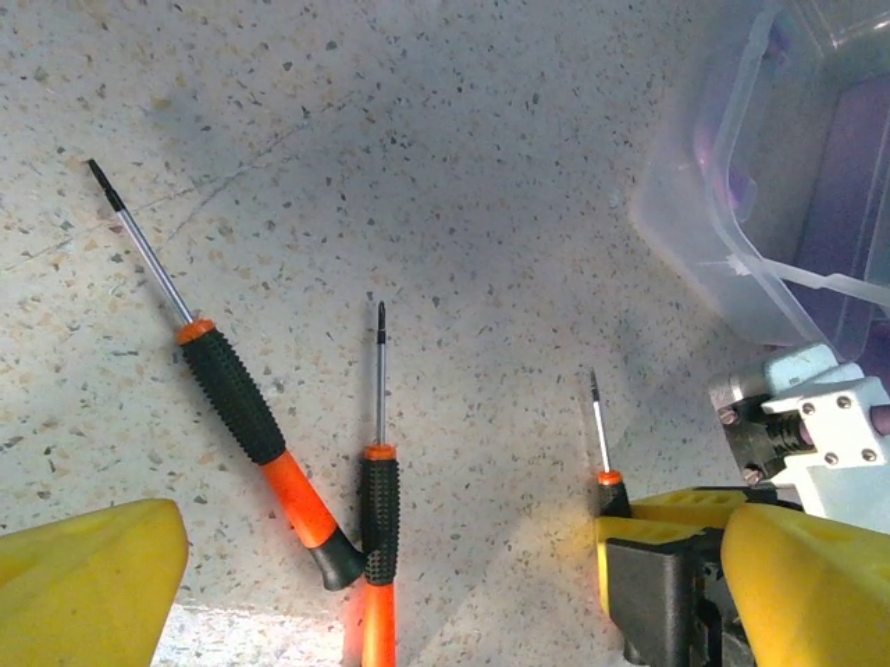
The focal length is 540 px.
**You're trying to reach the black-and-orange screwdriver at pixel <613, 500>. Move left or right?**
right

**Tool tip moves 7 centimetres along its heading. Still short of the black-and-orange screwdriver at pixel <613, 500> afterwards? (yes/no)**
yes

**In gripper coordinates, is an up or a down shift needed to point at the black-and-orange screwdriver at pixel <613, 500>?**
down

